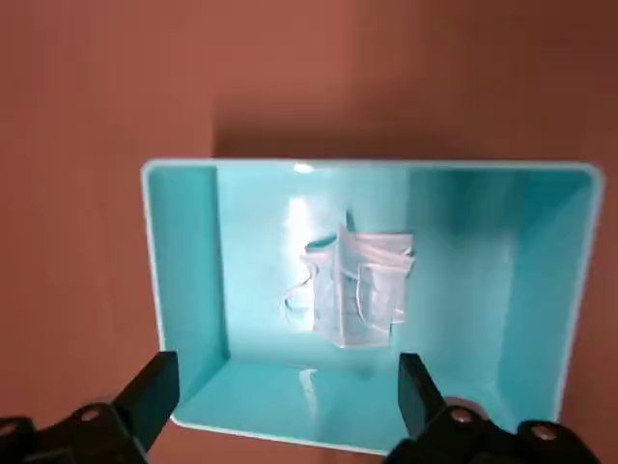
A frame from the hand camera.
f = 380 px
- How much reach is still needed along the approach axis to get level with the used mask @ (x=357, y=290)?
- 0.222 m from the fingertips.
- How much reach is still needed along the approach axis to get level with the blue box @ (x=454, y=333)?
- 0.215 m from the fingertips.
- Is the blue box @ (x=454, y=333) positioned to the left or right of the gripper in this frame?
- I'm going with right.
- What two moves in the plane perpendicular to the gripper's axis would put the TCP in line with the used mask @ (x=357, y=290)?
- The gripper should go 0.052 m right and 0.031 m down.
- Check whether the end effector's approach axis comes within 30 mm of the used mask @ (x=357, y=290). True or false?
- false
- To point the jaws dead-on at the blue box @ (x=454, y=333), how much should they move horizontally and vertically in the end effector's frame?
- To line the gripper up with the blue box @ (x=454, y=333) in its own frame, it should move 0.149 m right and 0.074 m down.
